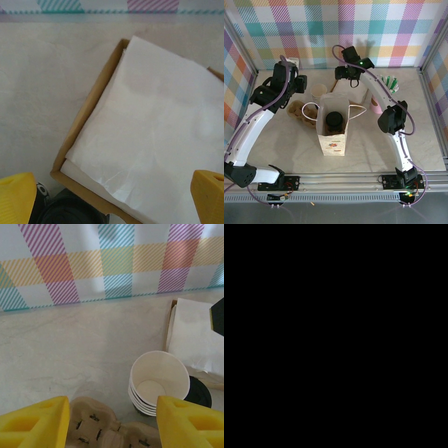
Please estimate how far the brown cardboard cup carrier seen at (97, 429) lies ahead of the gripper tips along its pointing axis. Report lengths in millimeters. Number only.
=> 184
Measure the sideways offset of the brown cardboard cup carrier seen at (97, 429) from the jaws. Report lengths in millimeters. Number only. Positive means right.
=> -28
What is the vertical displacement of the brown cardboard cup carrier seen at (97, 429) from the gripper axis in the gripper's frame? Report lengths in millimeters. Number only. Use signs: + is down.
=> 263
